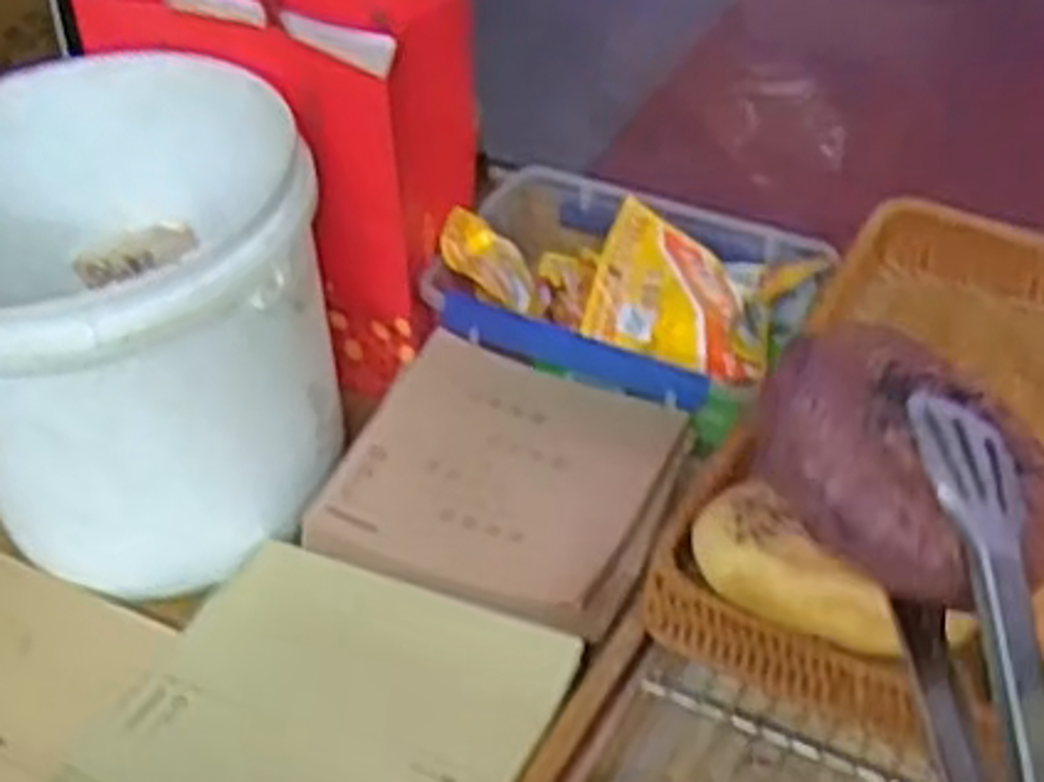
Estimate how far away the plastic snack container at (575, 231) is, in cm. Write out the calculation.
Endpoints: (482, 202), (783, 344)
Physical size ≈ 18.8 cm
Size in the image = √((783 − 482)² + (344 − 202)²) = 333 px
Focal length ≈ 1430 px
Depth = focal length × physical size ÷ size in the image = 1430 × 18.8 ÷ 333 = 80.7 cm
